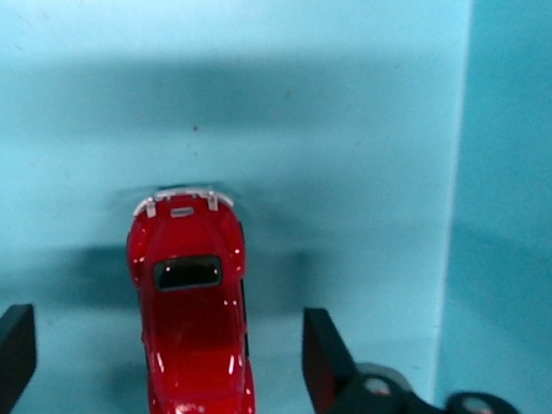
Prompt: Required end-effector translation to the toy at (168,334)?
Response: Left: 0.2 cm, down: 0.7 cm and forward: 0.4 cm.

